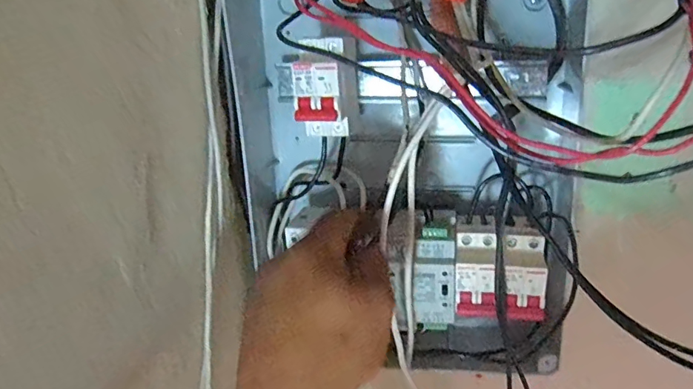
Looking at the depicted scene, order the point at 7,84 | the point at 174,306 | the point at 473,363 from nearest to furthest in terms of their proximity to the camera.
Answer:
1. the point at 7,84
2. the point at 174,306
3. the point at 473,363

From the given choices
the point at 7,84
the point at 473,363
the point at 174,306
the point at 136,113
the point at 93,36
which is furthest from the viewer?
the point at 473,363

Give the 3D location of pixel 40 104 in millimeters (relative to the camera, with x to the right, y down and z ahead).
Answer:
(-145, -44, 255)

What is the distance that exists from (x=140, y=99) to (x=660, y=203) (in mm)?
412

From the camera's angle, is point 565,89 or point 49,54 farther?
point 565,89

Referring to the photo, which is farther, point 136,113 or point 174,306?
point 174,306

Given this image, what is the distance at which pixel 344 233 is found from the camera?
11.65 inches

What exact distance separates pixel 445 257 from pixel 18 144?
11.21 inches

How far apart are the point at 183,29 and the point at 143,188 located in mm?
112

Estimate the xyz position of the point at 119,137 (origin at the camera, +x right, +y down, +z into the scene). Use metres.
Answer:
(-0.128, -0.034, 0.299)

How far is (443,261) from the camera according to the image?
0.395 metres

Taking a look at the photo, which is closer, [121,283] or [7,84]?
[7,84]

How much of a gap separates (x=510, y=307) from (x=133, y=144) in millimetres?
296

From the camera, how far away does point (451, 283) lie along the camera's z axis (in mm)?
393

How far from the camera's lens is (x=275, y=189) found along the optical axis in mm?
496

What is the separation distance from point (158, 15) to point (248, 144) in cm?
17.3

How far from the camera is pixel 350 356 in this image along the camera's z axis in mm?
255

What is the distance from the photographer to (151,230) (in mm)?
335

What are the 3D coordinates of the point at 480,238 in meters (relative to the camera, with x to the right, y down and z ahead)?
(0.113, 0.037, 0.398)

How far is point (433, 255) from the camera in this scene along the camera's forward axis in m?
0.395

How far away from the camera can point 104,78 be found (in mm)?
286

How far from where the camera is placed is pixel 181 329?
37.0 cm

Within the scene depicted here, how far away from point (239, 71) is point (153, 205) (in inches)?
6.87
